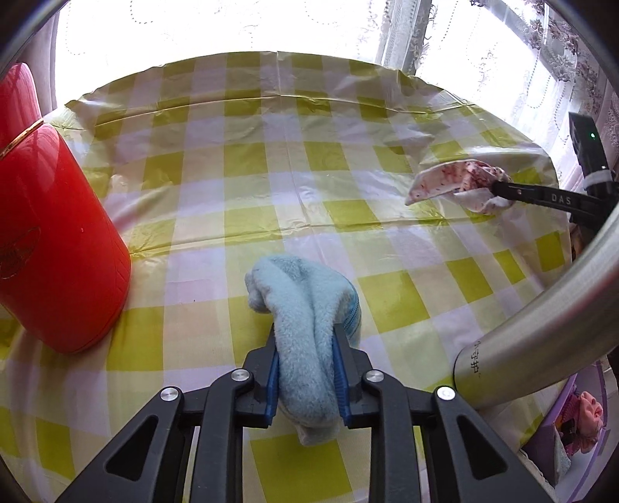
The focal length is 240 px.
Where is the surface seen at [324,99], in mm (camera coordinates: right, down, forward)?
(32, -277, 323)

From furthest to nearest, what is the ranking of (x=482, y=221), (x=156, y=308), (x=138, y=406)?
(x=482, y=221) → (x=156, y=308) → (x=138, y=406)

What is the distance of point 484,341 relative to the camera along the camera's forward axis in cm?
13.8

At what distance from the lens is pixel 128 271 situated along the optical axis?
0.173 m

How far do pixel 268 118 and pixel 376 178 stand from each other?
0.180 meters

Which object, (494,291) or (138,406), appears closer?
(138,406)

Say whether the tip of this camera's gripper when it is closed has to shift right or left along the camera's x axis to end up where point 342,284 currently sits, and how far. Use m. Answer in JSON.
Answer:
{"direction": "right", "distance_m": 0.021}

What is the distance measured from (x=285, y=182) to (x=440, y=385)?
0.886 ft

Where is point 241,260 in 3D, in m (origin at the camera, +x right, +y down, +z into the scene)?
(-0.057, -0.006, 0.210)

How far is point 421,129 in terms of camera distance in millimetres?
347

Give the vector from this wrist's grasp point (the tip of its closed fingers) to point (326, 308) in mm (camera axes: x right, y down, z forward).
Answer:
(11, -14, -13)

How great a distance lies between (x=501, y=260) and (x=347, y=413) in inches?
13.03

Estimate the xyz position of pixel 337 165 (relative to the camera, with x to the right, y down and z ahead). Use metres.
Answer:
(0.045, -0.140, 0.307)

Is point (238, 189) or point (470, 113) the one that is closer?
point (238, 189)

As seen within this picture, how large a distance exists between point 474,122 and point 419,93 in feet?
0.454

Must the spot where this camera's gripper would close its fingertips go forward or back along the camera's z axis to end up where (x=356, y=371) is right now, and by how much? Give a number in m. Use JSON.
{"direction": "back", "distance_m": 0.052}

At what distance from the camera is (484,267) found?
24.0cm

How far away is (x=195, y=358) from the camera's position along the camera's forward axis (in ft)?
0.499

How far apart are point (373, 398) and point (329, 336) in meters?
0.041

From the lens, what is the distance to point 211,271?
0.199m

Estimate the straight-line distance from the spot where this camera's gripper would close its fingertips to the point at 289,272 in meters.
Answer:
0.033

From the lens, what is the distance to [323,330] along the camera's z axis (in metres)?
0.108

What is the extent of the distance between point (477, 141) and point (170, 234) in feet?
1.585

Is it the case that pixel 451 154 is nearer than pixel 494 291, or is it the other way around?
pixel 494 291

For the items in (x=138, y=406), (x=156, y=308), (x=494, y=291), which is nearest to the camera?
(x=138, y=406)

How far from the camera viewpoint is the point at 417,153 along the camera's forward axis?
34.0 centimetres

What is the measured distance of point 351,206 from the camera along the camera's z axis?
27.0 centimetres
